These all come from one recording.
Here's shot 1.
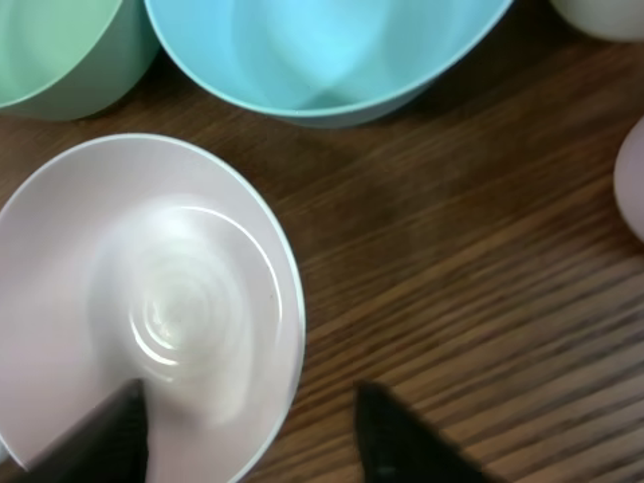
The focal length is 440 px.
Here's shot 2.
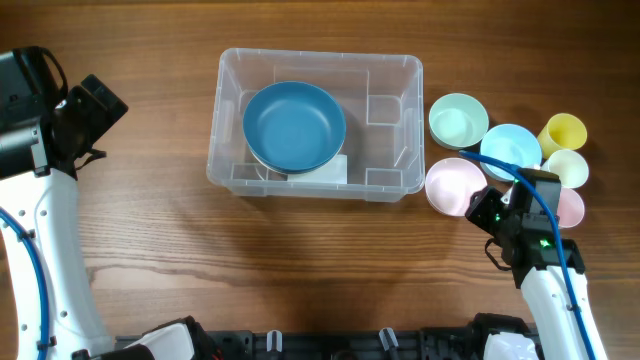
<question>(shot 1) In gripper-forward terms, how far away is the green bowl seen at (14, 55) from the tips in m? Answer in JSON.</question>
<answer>{"value_m": 0.155}</answer>
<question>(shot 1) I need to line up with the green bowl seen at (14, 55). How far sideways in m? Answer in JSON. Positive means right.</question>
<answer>{"right_m": -0.122}</answer>
